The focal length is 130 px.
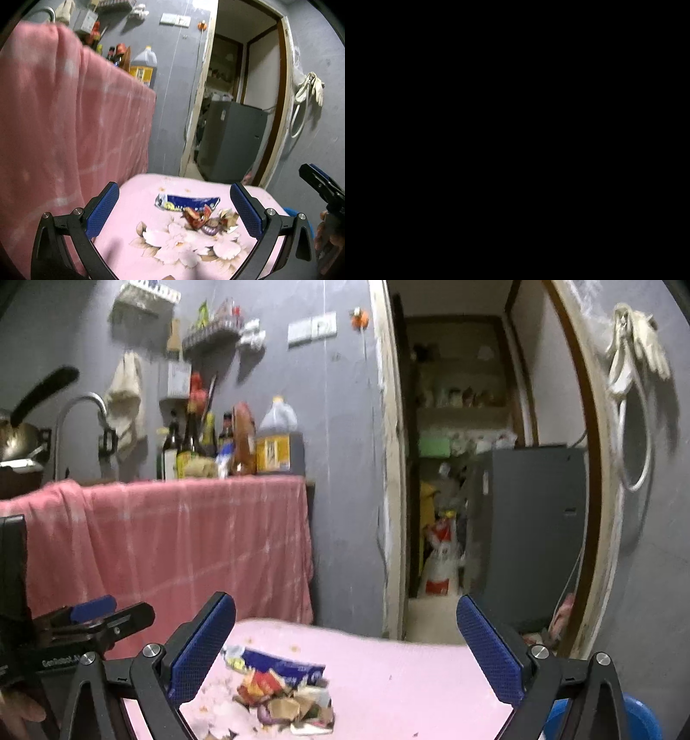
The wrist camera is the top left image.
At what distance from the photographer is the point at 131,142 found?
0.348 m

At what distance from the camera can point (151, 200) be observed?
26.0 cm

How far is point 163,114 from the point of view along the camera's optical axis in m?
0.696

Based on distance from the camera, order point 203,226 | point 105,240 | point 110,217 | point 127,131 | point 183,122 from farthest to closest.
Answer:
point 183,122
point 127,131
point 203,226
point 110,217
point 105,240

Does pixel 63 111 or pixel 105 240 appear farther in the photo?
pixel 105 240

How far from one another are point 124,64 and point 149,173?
24.34 inches

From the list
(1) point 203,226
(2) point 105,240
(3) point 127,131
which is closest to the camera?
(2) point 105,240

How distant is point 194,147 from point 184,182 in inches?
55.69

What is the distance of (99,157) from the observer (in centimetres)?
16.4

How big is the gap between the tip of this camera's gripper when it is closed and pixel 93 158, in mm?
104

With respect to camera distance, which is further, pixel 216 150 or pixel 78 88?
pixel 216 150

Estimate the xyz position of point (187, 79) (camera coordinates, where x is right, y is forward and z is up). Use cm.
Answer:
(7.9, 64.7, 35.1)

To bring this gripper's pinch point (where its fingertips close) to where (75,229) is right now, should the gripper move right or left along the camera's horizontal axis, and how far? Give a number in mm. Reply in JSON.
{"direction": "left", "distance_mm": 53}

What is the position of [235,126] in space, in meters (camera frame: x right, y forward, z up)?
(0.559, 1.092, 0.169)

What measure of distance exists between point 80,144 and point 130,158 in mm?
265

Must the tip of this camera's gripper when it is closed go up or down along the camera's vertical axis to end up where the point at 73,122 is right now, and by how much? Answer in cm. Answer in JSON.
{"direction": "up", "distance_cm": 5.3}

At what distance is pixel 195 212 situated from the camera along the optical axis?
0.763ft

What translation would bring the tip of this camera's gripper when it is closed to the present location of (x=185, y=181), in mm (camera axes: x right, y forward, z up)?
(36, 229, -66)

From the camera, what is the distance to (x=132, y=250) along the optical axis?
13.9cm

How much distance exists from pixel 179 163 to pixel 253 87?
1.530 metres

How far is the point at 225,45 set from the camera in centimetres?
160.3

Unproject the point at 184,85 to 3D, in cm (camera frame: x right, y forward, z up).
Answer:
(6.1, 65.6, 31.8)

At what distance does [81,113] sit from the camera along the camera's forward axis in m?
0.100

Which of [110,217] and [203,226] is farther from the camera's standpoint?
[203,226]

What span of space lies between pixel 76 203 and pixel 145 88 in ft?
1.074

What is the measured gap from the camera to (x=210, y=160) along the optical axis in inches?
51.94

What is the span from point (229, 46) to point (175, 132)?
2.031m
